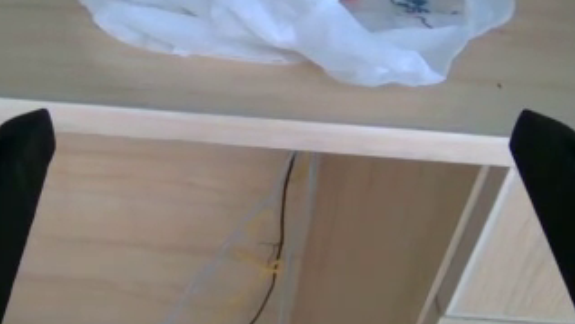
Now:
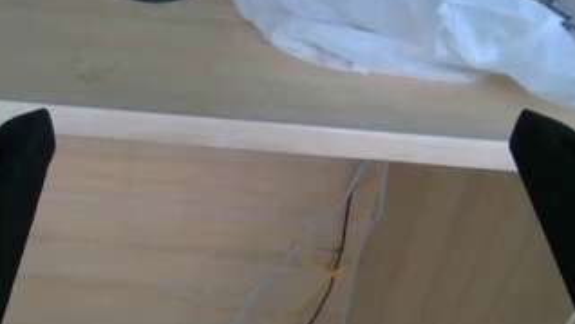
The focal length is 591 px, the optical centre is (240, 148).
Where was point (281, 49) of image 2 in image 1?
[107, 32]
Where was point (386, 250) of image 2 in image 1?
[315, 244]
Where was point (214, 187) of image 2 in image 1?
[148, 181]
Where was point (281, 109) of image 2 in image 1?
[78, 89]
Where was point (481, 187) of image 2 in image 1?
[378, 177]
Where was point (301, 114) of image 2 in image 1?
[97, 94]
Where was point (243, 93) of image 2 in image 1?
[48, 74]
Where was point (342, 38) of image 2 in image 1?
[159, 20]
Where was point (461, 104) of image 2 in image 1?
[271, 85]
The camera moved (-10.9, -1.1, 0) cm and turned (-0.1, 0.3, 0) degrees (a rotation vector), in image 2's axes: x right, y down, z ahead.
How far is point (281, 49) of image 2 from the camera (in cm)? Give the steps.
Match in image 1: (107, 32)
Lens distortion: small
Corrected for the turn = (107, 32) rotated by (0.1, -0.3, 0) degrees = (104, 31)
Shift in x = 104 − 281 = -177 px
Pixels from centre = 104 − 240 = -136 px
Depth = (focal length × move right − pixels from centre × move ahead) / shift = (591 × (-10.9) − (-136) × 0) / (-177) = (-6441.9 − 0) / (-177) = -6441.9 / (-177) = 36.4 cm
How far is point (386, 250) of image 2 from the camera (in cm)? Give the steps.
Match in image 1: (315, 244)
Lens distortion: small
Corrected for the turn = (315, 244) rotated by (0.1, -0.3, 0) degrees = (312, 243)
Shift in x = 312 − 386 = -74 px
Pixels from centre = 312 − 240 = 72 px
Depth = (focal length × move right − pixels from centre × move ahead) / shift = (591 × (-10.9) − 72 × 0) / (-74) = (-6441.9 − 0) / (-74) = -6441.9 / (-74) = 87.1 cm
